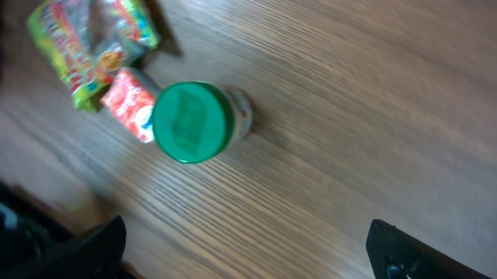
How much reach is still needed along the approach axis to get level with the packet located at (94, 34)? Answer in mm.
approximately 219 mm

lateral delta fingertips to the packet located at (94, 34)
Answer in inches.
6.5 in left

